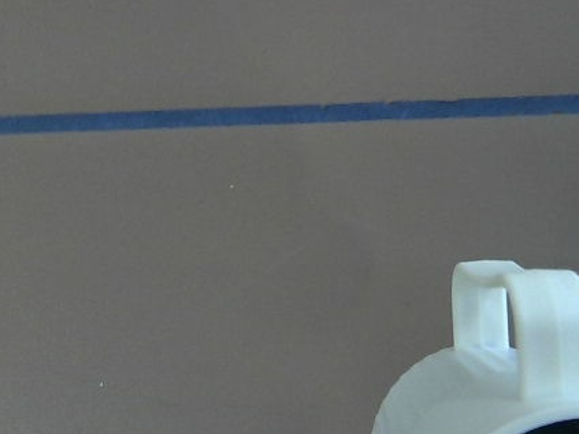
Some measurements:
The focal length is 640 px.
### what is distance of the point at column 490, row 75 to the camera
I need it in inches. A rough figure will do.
12 in

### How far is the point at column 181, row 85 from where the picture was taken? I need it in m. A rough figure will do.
0.34 m

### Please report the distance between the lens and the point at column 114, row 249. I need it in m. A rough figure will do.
0.35 m

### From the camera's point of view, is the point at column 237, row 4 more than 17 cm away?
Yes

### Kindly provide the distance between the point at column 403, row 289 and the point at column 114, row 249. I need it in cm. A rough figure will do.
15 cm

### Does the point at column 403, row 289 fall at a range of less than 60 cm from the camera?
Yes

